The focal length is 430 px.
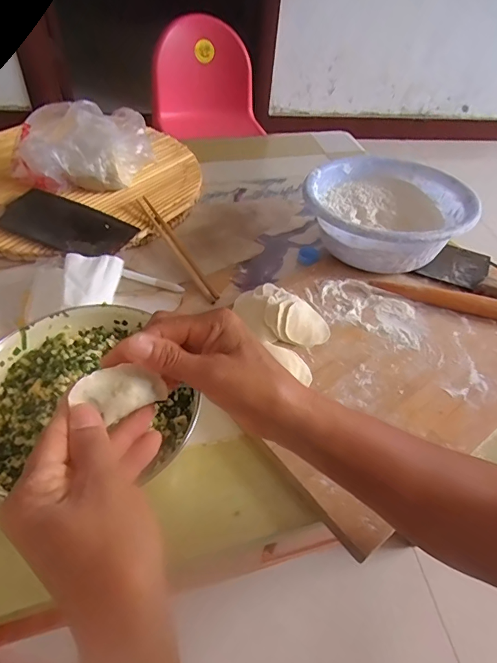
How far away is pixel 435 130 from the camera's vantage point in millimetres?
1594

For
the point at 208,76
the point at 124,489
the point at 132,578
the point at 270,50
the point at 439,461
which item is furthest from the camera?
the point at 270,50

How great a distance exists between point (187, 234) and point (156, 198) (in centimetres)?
9.4

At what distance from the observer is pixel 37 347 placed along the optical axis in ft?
1.407

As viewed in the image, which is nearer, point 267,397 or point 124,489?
point 124,489

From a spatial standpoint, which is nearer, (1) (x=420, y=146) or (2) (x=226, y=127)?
(2) (x=226, y=127)

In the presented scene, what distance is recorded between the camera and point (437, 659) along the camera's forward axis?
644 mm

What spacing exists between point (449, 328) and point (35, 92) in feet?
6.314

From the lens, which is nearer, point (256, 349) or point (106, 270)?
point (256, 349)

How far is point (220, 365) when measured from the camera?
0.853 ft

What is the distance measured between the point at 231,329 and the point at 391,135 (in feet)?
6.085

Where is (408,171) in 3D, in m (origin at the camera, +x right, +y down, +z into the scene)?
(0.242, -0.241, 0.647)

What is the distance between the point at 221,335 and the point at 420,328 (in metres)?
0.364

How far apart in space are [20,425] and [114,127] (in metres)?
0.505

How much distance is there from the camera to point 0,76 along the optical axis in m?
1.677

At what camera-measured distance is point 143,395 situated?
259mm

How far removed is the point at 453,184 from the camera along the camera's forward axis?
60.8cm

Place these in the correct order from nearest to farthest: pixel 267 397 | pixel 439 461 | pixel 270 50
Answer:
pixel 267 397 → pixel 439 461 → pixel 270 50

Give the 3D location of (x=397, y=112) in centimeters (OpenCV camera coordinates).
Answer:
(63.9, -93.7, 183.7)

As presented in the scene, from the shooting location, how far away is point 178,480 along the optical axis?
394mm

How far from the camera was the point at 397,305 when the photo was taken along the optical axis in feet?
1.852

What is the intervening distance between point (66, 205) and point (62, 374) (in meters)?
0.376

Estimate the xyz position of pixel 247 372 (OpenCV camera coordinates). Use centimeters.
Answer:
(-0.1, 2.5, 26.3)
